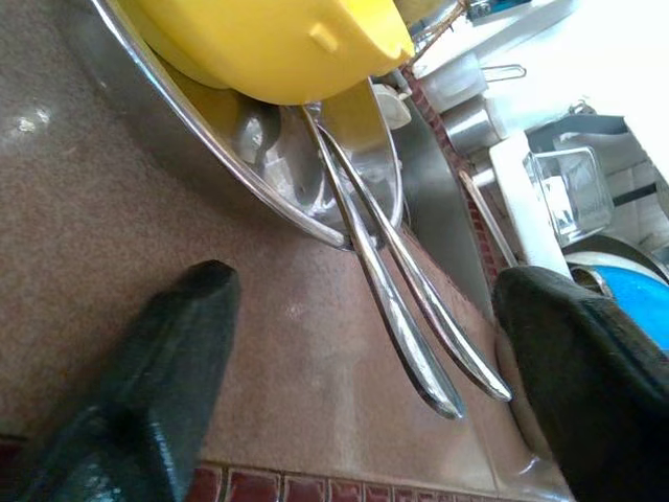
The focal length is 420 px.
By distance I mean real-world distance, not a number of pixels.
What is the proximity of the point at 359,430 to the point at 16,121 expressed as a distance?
0.426 ft

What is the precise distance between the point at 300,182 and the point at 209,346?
0.085 m

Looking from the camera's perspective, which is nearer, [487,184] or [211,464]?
[211,464]

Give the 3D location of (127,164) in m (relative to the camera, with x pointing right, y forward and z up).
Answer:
(-0.051, 0.101, 0.020)

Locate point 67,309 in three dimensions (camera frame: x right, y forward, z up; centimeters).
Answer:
(-5.0, 7.7, -1.1)

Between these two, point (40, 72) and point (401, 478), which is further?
point (401, 478)

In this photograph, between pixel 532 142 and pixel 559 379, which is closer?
pixel 559 379

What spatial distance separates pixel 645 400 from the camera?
0.058m

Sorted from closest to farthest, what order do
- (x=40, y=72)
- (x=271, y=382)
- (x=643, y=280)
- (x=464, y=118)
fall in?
(x=40, y=72) → (x=271, y=382) → (x=643, y=280) → (x=464, y=118)

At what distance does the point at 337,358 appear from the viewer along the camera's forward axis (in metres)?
0.149

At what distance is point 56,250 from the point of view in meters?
0.079

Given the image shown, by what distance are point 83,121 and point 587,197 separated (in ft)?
1.996

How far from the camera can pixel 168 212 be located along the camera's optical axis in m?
0.106

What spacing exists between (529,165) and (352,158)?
47.2cm

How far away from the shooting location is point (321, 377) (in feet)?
0.450

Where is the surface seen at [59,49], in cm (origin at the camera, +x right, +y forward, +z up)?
(-6.4, 9.6, 4.6)

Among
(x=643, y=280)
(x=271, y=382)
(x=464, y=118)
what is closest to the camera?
(x=271, y=382)

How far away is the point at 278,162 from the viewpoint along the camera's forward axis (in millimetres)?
150

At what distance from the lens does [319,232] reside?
10.6 cm

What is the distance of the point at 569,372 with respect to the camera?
2.86 inches

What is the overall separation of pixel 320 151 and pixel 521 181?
1.674 feet

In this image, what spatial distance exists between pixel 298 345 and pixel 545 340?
0.075 meters

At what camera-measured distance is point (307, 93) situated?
116mm
